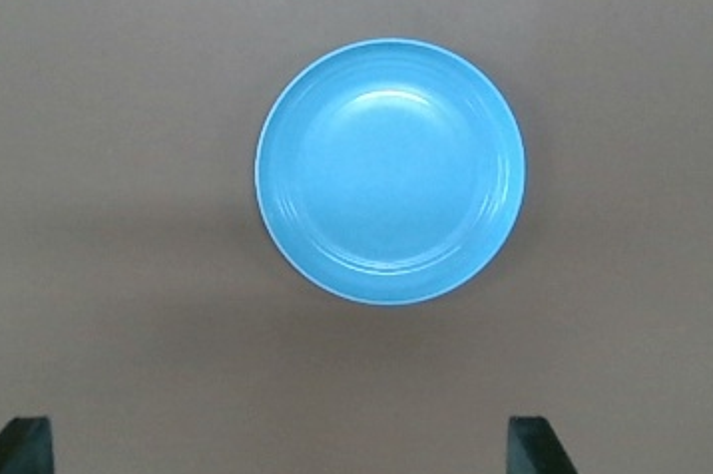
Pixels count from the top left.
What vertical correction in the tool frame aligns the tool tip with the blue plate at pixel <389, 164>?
Should be 0.9cm up.
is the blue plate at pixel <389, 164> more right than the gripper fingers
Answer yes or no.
Yes.
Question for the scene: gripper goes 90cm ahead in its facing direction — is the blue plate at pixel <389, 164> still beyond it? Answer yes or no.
No.
